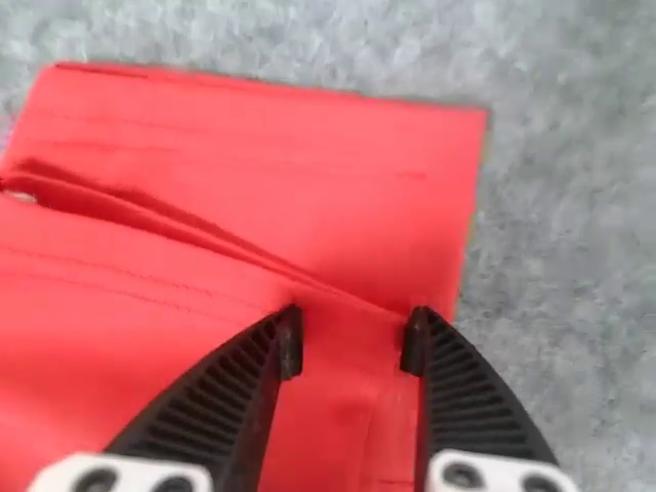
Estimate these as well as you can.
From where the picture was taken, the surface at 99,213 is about 117 millimeters away.
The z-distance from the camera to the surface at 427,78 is 114 millimeters.
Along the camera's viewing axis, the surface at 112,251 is 120 millimeters out.
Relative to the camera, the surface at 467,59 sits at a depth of 114 millimeters.
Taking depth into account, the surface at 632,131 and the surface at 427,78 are 57 millimeters apart.
